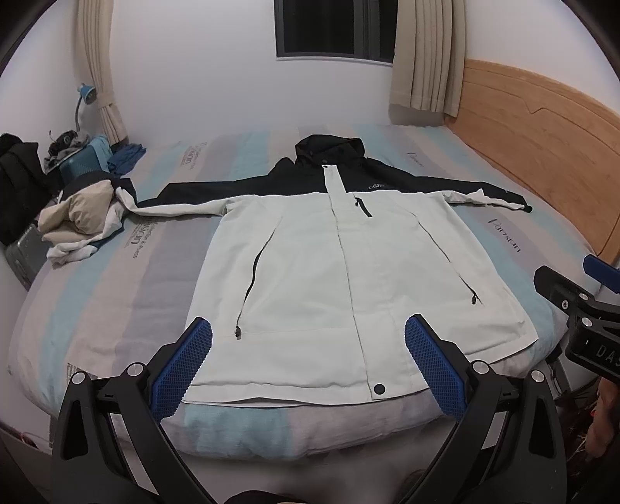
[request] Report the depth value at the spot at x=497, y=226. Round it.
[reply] 20 inches.
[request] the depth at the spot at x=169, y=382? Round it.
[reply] 3 inches.
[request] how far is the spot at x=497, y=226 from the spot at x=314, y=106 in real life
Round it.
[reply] 42 inches.
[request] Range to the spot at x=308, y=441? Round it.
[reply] 8 inches.
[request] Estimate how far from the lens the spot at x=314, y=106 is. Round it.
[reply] 44 inches.
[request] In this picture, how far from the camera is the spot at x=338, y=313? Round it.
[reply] 13 inches.
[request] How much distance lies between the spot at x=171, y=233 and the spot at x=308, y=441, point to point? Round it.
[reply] 21 inches.
